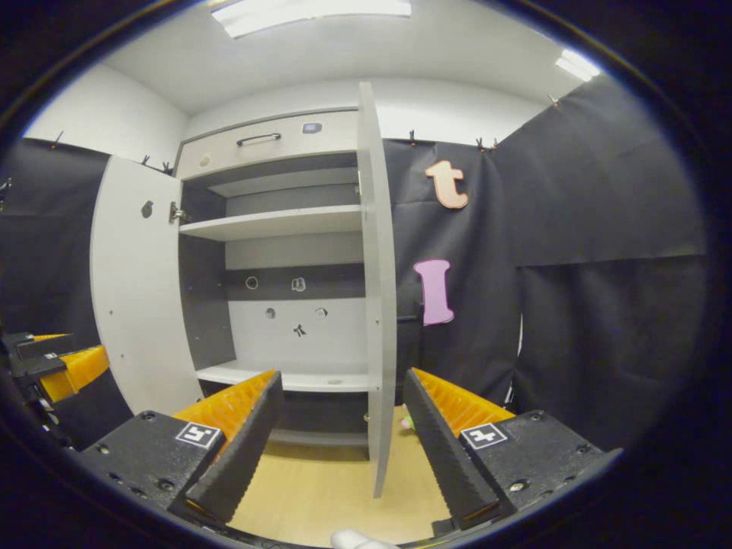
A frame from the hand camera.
deeper of point (426,216) and point (299,303) ... Point (426,216)
range to point (462,147) ... 110.5cm
distance between point (488,293) and point (441,221) ... 44.8cm
